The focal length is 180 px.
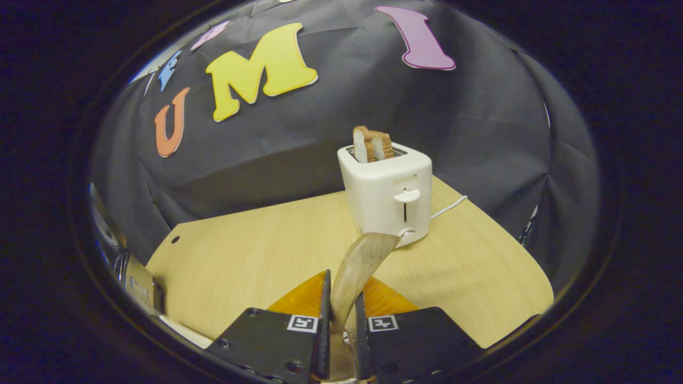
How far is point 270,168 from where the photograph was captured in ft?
1.53

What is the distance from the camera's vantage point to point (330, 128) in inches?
15.52

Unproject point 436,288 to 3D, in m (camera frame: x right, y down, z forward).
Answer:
(0.136, 0.128, 0.194)

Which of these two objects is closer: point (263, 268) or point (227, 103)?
point (263, 268)

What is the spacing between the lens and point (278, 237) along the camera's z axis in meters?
0.38

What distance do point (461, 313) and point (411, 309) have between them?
15.6 cm

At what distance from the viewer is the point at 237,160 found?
451 mm

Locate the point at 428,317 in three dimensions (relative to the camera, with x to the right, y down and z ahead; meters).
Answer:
(0.047, 0.065, 0.066)

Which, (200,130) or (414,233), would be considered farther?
(200,130)

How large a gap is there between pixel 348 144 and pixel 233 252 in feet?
1.35

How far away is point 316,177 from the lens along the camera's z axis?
1.590 ft

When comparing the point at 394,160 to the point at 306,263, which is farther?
the point at 306,263

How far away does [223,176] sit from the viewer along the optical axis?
0.48 metres

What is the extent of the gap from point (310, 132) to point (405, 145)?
0.25 metres

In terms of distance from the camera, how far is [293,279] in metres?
0.27

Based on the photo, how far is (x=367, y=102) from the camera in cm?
34.8

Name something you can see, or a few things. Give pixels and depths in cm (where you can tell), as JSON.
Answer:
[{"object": "white toaster", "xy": [387, 194], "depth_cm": 23.5}, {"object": "wooden spoon", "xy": [363, 258]}, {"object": "wooden table", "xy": [239, 250], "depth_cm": 35.7}, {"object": "rice cooker", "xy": [136, 282]}]

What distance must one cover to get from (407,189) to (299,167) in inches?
12.74
